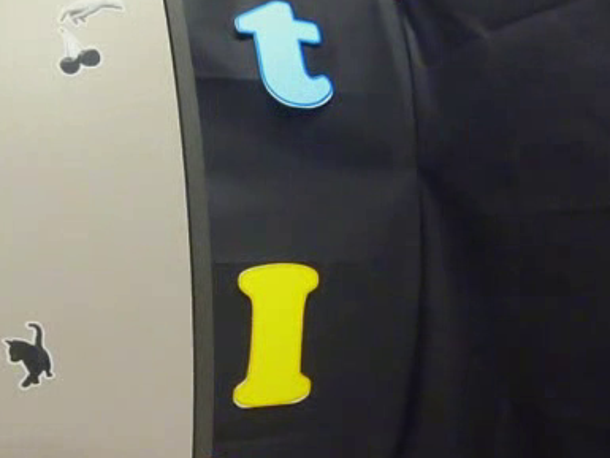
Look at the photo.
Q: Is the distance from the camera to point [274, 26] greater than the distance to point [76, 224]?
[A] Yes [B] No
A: [A] Yes
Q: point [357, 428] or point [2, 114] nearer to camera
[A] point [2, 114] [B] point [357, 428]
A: [A] point [2, 114]
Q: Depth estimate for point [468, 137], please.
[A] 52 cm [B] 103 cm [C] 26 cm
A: [B] 103 cm
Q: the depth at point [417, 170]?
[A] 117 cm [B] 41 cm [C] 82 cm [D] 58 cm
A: [A] 117 cm
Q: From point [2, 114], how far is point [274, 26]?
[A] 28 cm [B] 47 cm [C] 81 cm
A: [C] 81 cm
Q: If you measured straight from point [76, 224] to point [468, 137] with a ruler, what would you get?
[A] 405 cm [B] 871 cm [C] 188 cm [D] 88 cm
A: [D] 88 cm
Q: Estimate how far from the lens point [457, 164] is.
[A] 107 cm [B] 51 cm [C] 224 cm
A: [A] 107 cm
